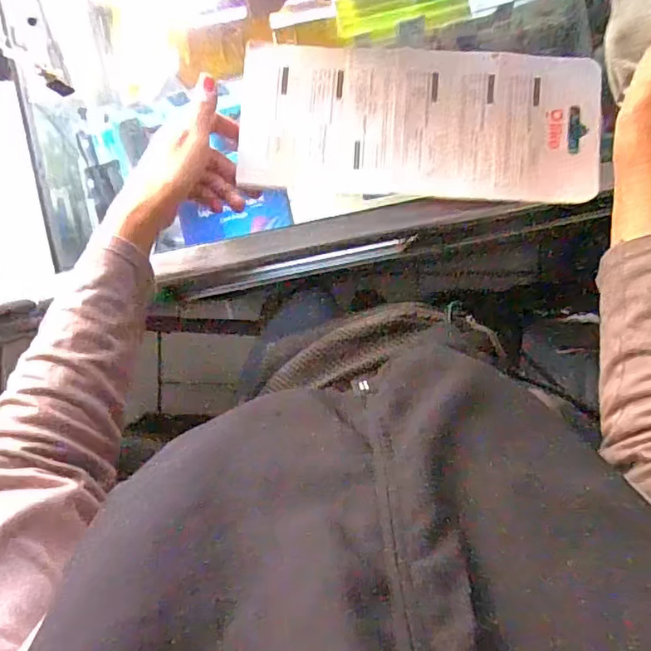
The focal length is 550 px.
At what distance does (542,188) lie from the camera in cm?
47.9

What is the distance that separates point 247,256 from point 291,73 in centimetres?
16.9

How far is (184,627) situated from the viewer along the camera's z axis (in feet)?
0.56

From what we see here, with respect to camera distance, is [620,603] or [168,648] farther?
[620,603]

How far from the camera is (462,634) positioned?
7.16 inches

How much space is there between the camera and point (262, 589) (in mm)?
189

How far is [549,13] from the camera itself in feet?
1.94

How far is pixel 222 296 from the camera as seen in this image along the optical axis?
0.54 metres

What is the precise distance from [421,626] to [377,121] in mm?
410

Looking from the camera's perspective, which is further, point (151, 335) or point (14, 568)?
point (151, 335)

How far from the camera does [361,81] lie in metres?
0.49

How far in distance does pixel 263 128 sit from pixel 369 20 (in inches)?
17.77

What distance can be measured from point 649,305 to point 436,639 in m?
0.30

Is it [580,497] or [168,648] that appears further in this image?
[580,497]

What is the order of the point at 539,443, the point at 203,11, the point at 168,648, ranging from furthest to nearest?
1. the point at 203,11
2. the point at 539,443
3. the point at 168,648

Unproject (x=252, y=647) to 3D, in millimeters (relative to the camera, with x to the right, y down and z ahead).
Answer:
(-22, 96, 165)

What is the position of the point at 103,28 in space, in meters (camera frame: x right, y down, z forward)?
(-0.341, -0.456, 0.847)

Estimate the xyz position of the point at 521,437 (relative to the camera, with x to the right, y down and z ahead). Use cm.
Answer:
(9.6, 5.5, 26.9)

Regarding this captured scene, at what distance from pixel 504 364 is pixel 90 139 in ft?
1.78

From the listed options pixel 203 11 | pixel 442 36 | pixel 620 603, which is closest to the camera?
pixel 620 603

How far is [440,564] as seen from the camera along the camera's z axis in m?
0.21

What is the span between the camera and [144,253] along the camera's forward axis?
425mm

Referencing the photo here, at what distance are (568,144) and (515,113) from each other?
0.174ft
